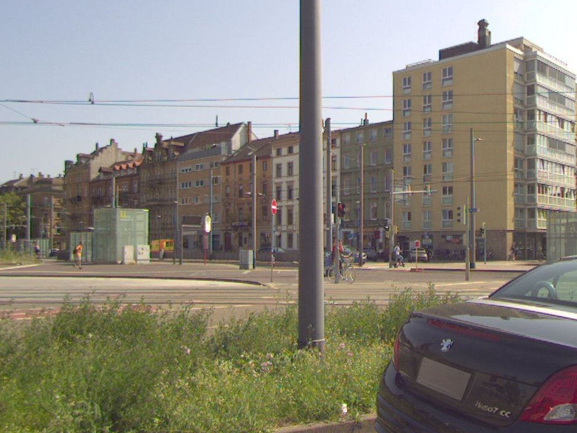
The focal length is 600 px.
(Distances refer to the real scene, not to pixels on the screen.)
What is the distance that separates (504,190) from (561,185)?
12.3 meters

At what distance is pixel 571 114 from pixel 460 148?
21.0 metres

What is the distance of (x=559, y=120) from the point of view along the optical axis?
71532 millimetres

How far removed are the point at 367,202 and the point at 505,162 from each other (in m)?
19.8

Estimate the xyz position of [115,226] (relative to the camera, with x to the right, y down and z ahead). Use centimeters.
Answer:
(-1331, 80, 4790)

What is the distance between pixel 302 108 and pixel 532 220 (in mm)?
65478

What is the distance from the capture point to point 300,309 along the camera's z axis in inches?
255

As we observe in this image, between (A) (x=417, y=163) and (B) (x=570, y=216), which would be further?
(A) (x=417, y=163)

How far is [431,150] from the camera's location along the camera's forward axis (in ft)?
232

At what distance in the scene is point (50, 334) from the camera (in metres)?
6.59

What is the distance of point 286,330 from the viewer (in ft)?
23.8

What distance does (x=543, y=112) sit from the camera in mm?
68450

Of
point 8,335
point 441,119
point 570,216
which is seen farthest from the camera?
point 441,119

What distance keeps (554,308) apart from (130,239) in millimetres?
47865

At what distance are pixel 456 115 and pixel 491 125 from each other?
15.5 feet

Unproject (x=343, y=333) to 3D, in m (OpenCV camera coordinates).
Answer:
(0.73, 1.47, 7.79)

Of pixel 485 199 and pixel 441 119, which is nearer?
pixel 485 199

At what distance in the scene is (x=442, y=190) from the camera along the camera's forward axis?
229ft

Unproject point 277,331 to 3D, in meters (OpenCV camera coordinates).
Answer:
(-0.13, 1.40, 7.61)

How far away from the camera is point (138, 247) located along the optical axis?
4842 cm

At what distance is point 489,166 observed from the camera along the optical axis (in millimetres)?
65186

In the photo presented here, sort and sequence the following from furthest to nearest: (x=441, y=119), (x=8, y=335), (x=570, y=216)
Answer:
(x=441, y=119) > (x=570, y=216) > (x=8, y=335)
